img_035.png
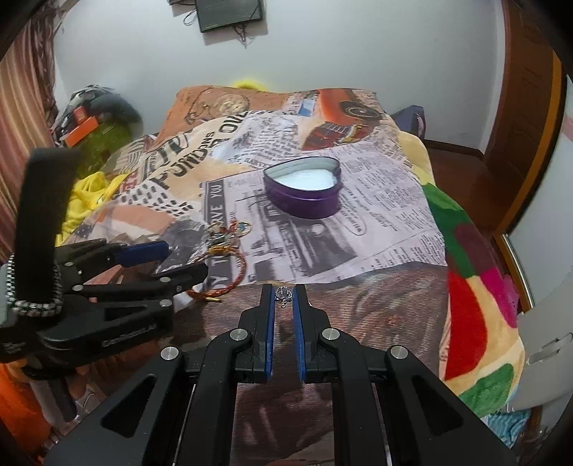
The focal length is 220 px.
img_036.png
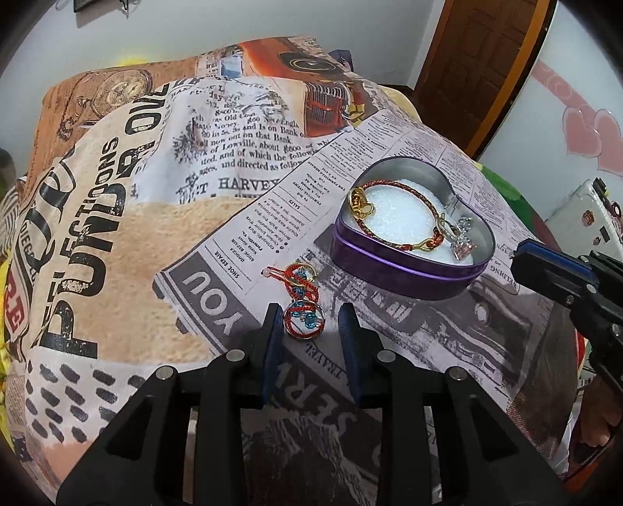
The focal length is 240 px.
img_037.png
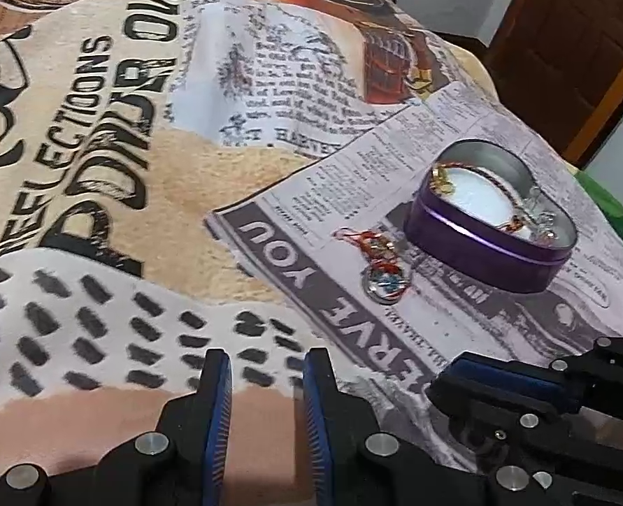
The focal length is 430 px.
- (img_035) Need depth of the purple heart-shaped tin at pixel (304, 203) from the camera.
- 230 millimeters
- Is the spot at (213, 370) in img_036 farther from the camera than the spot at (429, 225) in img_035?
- no
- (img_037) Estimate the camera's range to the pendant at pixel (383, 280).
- 210 millimeters
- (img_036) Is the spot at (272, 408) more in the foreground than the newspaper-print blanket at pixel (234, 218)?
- yes
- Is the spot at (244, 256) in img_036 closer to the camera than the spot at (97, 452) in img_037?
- no
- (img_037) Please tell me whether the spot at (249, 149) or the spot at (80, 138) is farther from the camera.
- the spot at (249, 149)
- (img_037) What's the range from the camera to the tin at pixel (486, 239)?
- 207 millimeters
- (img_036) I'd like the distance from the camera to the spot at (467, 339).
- 113 millimeters
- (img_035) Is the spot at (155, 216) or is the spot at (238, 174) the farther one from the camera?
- the spot at (238, 174)
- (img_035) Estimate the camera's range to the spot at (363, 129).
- 430 millimeters
